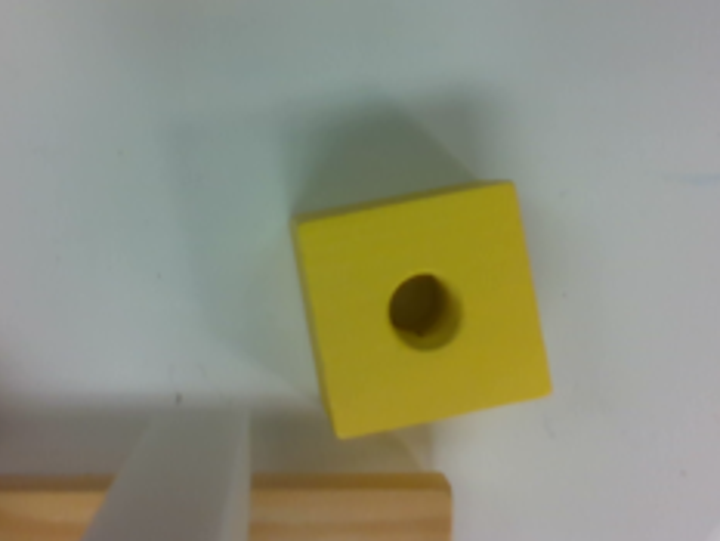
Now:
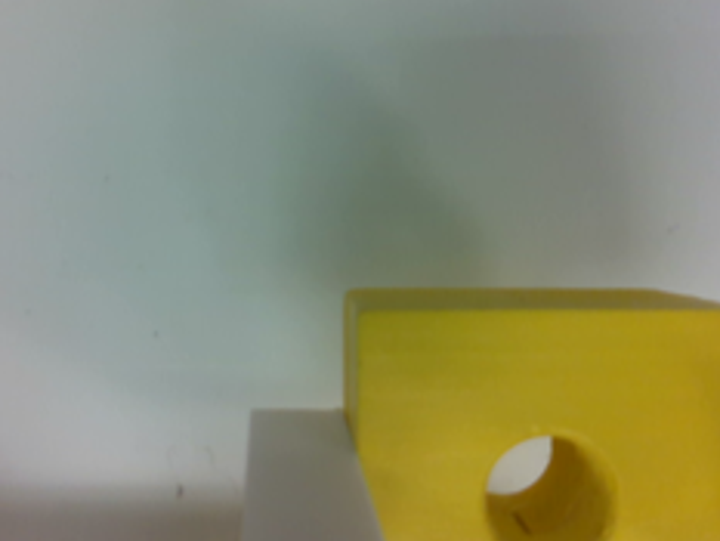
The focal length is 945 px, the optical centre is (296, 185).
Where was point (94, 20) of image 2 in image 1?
[109, 26]
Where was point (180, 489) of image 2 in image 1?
[179, 397]
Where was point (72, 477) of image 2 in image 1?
[93, 387]
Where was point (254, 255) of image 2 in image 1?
[237, 213]
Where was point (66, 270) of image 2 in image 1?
[87, 225]
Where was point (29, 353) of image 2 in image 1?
[58, 290]
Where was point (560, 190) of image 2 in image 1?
[476, 163]
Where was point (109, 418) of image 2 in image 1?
[122, 341]
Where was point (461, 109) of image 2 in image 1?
[400, 99]
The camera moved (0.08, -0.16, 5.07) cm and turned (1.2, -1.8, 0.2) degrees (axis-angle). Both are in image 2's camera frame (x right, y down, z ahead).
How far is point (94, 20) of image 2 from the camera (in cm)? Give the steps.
Match in image 1: (109, 26)
Lens distortion: small
Without the rotation = (109, 26) rotated by (-1.2, 1.8, -0.2) degrees = (140, 48)
Disparity in x = 140 - 94 = 46 px
Pixels from centre = 140 - 296 = -156 px
Depth = (focal length * move right - pixels from centre * move ahead) / disparity = (945 * 0.08 - (-156) * 5.07) / 46 = (75.6 - (-790.92)) / 46 = 866.52 / 46 = 18.8 cm
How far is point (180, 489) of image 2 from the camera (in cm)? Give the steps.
Match in image 1: (179, 397)
Lens distortion: small
Without the rotation = (179, 397) rotated by (-1.2, 1.8, -0.2) degrees = (209, 417)
Disparity in y = 417 - 489 = -72 px
Pixels from centre = 417 - 185 = 232 px
Depth = (focal length * move down - pixels from centre * move ahead) / disparity = (945 * (-0.16) - 232 * 5.07) / (-72) = (-151.2 - 1176.24) / (-72) = -1327.44 / (-72) = 18.4 cm
